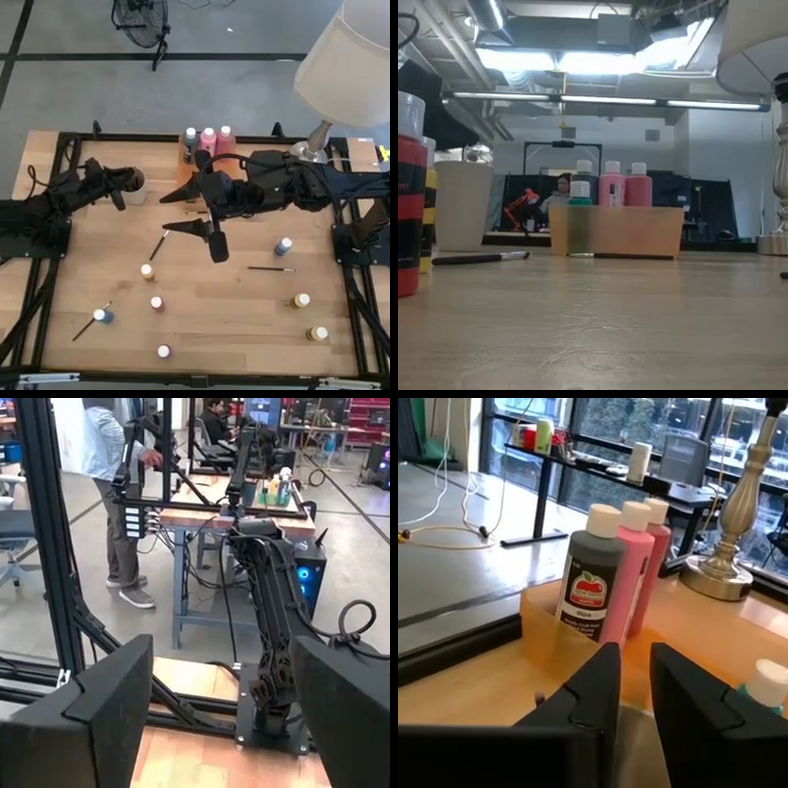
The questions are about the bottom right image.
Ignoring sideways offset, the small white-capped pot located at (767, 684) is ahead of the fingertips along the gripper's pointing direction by 105 mm.
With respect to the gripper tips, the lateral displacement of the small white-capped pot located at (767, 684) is 102 mm right.
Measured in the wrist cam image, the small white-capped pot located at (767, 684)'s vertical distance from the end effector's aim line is 81 mm down.
